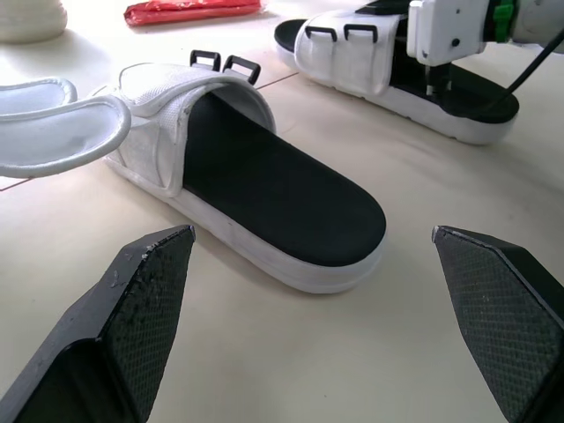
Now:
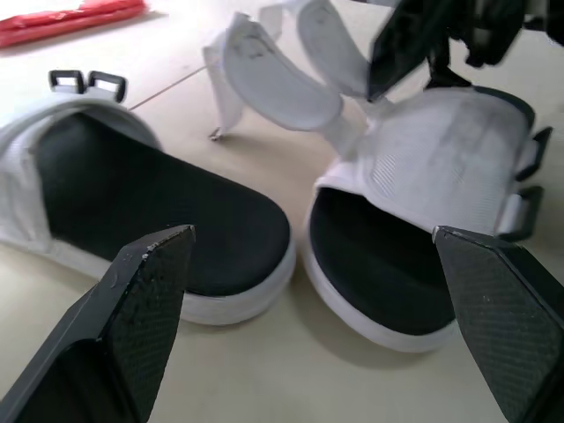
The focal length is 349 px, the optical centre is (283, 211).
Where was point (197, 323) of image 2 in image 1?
[288, 287]
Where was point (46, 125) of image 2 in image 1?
[200, 93]
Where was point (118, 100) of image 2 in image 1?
[251, 83]
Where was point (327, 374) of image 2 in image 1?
[400, 358]
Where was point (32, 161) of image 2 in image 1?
[185, 120]
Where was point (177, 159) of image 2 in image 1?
[288, 144]
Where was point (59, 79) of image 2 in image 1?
[198, 58]
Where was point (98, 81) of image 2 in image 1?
[234, 64]
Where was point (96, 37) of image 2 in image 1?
[216, 27]
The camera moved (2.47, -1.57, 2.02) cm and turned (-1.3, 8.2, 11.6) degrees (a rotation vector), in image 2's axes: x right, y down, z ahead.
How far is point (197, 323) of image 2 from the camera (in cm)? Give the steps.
In image 1: (288, 287)
Lens distortion: small
Without the rotation = (288, 287) rotated by (1.3, -8.2, -11.6) degrees = (253, 282)
Disparity in x = 253 - 197 = 56 px
Pixels from centre = 253 - 283 = -30 px
Depth = (focal length · move right - pixels from centre · move ahead) / disparity = (349 · 2.47 - (-30) · 2.02) / 56 = (862.03 - (-60.6)) / 56 = 922.63 / 56 = 16.5 cm
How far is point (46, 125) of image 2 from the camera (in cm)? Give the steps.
In image 1: (200, 93)
Lens distortion: small
Without the rotation = (200, 93) rotated by (1.3, -8.2, -11.6) degrees = (120, 103)
Disparity in x = 120 - 46 = 74 px
Pixels from centre = 120 - 283 = -163 px
Depth = (focal length · move right - pixels from centre · move ahead) / disparity = (349 · 2.47 - (-163) · 2.02) / 74 = (862.03 - (-329.26)) / 74 = 1191.29 / 74 = 16.1 cm
